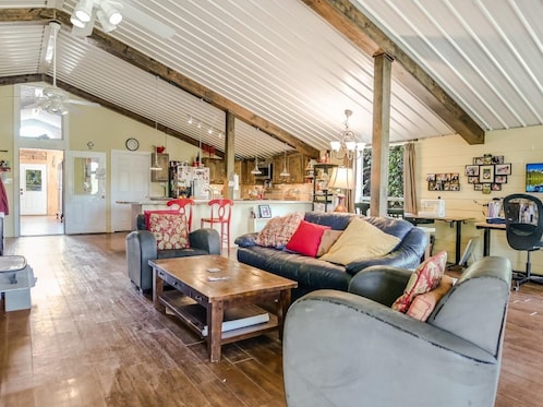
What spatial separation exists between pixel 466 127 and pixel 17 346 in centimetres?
594

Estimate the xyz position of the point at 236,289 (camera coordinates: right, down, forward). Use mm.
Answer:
(-245, 597, 2600)

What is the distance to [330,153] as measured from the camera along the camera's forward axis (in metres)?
8.57

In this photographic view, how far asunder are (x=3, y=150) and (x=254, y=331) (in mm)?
8451

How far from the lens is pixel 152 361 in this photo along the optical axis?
8.24 ft

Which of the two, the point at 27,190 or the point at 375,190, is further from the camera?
the point at 27,190

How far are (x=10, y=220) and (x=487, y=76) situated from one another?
31.7 ft

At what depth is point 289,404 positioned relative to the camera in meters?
1.80

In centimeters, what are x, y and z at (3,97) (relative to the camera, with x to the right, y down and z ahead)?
(-600, -238, 846)

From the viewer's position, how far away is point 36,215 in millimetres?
13346

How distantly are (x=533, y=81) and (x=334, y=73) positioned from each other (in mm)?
2493

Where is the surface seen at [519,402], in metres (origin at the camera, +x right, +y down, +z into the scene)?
(1.41, 1.13, 2.10)

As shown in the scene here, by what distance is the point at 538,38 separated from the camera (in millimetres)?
3570

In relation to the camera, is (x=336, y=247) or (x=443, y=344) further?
(x=336, y=247)

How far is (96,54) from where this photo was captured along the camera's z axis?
284 inches

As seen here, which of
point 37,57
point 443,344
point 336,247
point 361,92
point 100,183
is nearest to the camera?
point 443,344

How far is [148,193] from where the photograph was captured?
406 inches

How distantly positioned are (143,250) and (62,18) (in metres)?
4.51

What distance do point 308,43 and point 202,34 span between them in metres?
1.57

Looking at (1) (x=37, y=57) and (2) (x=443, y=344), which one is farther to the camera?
(1) (x=37, y=57)

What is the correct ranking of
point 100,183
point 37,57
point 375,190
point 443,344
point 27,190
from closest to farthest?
point 443,344 < point 375,190 < point 37,57 < point 100,183 < point 27,190

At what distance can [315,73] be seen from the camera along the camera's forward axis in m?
5.58

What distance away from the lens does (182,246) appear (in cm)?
438
